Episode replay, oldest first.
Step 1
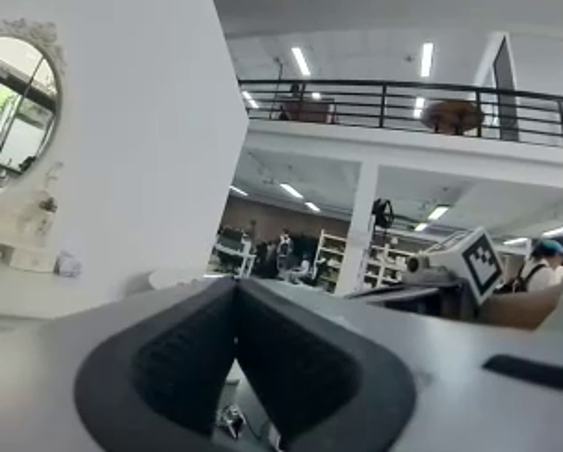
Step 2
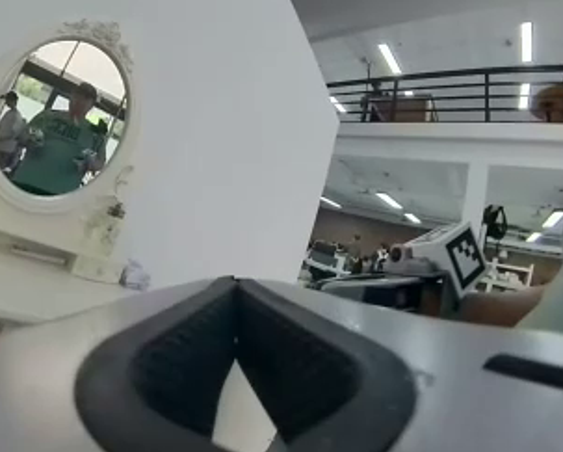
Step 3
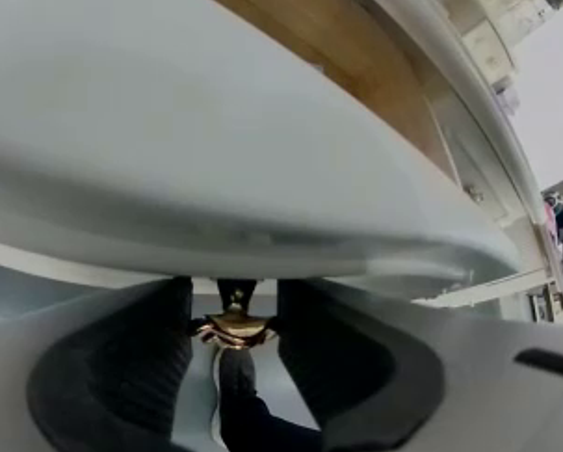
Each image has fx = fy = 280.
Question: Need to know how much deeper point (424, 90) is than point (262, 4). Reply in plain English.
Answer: Around 0.08m deeper.

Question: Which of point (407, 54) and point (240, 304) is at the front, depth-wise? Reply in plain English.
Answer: Point (240, 304) is nearer the lens.

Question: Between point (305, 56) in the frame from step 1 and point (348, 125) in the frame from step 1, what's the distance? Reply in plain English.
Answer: 2.78m

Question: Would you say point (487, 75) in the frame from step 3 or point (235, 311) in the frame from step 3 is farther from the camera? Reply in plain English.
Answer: Point (487, 75) in the frame from step 3 is the more distant one.

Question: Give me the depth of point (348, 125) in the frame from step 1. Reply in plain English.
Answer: Around 3.84m.

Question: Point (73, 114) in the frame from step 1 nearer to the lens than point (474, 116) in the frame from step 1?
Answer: Yes.

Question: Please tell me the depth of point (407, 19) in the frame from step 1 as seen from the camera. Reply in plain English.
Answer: About 4.37m from the camera.

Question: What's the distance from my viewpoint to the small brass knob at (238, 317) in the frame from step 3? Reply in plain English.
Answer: Depth: 0.10m.

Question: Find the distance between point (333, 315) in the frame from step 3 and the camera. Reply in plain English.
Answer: Maybe 0.08m.

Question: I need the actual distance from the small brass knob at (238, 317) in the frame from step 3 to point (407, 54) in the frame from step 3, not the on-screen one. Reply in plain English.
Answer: Estimated: 0.28m.

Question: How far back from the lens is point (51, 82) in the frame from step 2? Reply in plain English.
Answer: About 0.65m from the camera.

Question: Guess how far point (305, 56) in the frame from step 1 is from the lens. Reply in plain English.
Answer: It's about 5.42m away.

